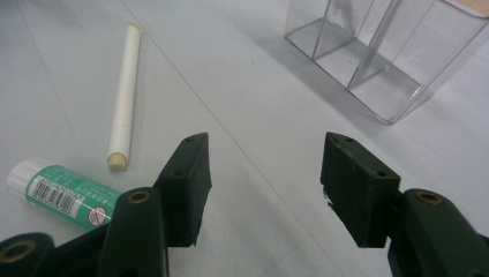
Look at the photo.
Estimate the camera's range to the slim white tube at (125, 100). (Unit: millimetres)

It's about 185mm away.

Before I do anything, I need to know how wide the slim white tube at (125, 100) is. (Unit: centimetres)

About 1.3cm, judging by the image.

